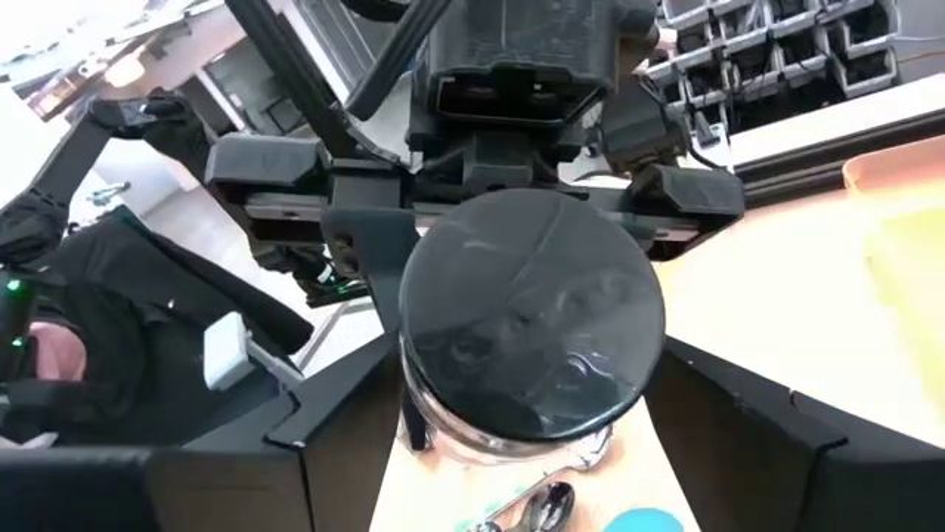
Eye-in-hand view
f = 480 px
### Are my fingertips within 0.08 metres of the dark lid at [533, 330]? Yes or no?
yes

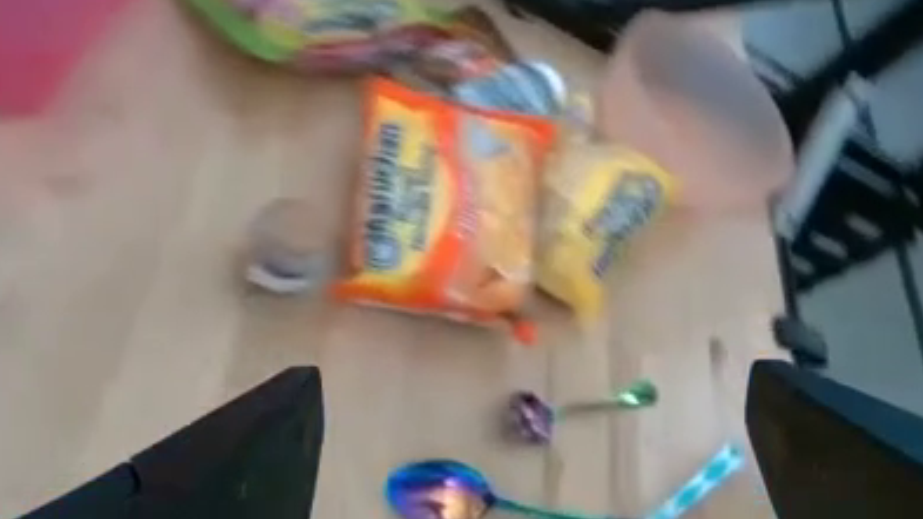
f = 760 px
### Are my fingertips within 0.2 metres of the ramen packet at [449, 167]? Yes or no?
no

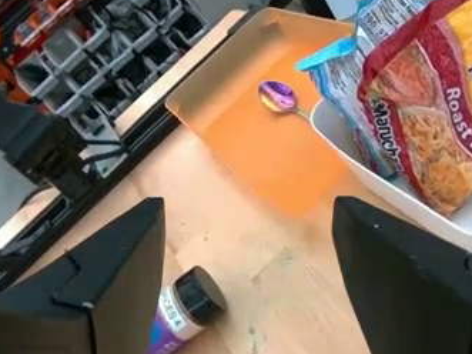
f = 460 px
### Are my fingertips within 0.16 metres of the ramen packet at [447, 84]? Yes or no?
no

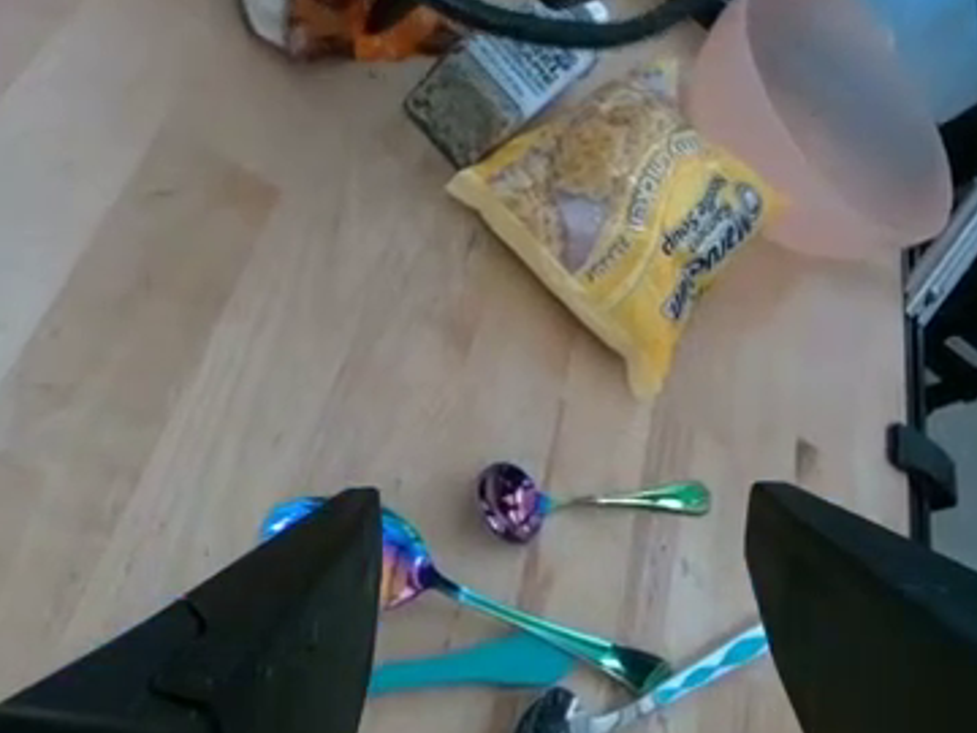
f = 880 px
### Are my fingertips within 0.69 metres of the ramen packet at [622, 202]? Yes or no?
yes

